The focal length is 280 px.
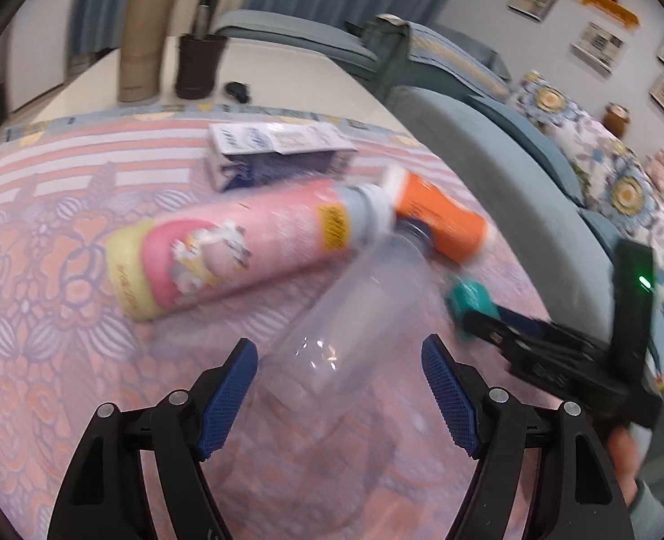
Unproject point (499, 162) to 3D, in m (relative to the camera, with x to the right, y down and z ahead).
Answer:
(0.457, -0.297, 0.616)

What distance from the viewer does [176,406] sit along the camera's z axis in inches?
2.58

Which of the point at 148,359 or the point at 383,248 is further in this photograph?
the point at 383,248

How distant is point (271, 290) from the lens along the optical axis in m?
0.177

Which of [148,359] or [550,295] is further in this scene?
[550,295]

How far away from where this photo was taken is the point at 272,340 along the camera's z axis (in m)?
0.158

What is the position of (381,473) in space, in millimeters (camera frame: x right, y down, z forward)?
(28, 119, 128)

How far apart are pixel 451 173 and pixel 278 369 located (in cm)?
40.1

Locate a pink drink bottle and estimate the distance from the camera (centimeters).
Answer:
(234, 251), 12.8 centimeters

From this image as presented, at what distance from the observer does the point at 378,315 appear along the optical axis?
0.157m

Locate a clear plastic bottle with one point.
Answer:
(355, 319)

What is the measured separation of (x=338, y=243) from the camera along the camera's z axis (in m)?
0.159

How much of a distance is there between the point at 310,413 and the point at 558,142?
1324mm

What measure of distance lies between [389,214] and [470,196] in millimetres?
268

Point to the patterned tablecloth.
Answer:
[50,251]

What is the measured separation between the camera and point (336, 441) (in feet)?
0.436

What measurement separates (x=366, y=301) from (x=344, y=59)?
1.164 m

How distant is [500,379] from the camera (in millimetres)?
196

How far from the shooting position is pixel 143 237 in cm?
10.9

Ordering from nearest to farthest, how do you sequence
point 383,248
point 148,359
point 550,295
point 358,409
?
point 148,359
point 358,409
point 383,248
point 550,295
